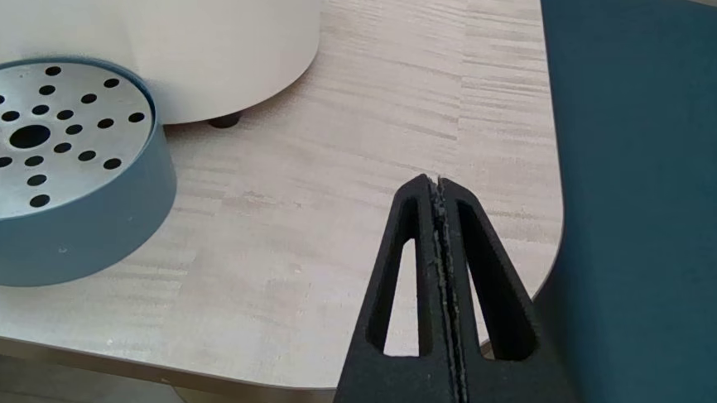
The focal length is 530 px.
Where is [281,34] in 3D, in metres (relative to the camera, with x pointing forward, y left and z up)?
(0.335, 0.047, 0.103)

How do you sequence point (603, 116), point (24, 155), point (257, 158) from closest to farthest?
point (24, 155)
point (257, 158)
point (603, 116)

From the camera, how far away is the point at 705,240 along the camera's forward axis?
2.226 ft

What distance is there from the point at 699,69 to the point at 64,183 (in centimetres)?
105.8

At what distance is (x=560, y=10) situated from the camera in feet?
3.51

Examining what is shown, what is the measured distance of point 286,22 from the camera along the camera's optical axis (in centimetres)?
33.4

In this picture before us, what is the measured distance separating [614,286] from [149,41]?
0.56 metres

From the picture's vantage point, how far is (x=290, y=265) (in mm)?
281

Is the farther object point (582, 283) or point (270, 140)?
point (582, 283)

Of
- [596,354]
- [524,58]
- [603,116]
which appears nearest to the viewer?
[524,58]

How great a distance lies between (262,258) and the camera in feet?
0.93

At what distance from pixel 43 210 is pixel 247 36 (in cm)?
14.5

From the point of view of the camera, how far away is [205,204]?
0.31 m

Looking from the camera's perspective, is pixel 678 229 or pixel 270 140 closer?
pixel 270 140

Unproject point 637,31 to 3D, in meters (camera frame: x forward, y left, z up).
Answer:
(1.034, -0.551, 0.336)

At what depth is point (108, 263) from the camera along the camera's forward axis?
27.3cm

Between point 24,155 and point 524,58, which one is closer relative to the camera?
point 24,155

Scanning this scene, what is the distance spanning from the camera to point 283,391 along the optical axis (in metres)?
0.24

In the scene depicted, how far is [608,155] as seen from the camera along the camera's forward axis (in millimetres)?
782

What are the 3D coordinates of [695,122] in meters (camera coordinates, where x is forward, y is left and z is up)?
(0.849, -0.553, 0.129)

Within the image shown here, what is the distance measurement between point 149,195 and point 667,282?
1.992 feet

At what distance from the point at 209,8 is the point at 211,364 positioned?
0.596 feet

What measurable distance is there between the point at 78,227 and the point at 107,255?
0.03 meters
